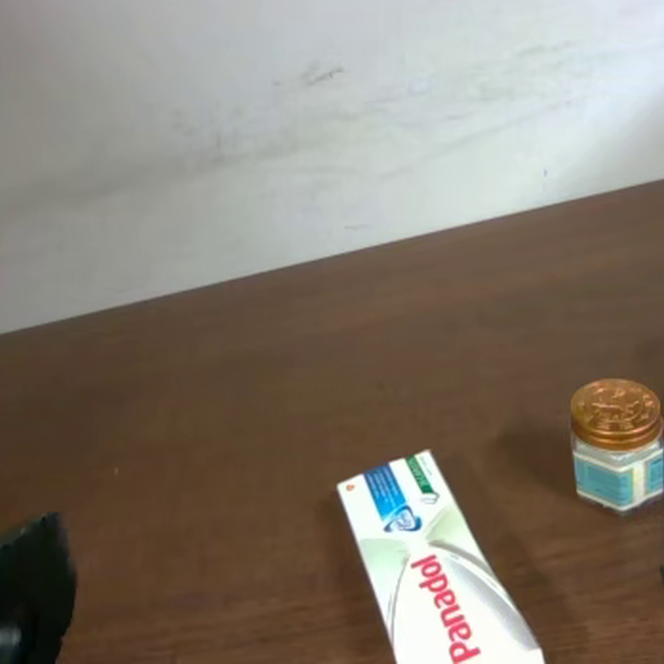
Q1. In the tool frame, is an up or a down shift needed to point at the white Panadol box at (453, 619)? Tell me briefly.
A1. Shift down.

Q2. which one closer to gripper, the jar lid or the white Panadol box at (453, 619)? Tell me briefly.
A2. That would be the white Panadol box.

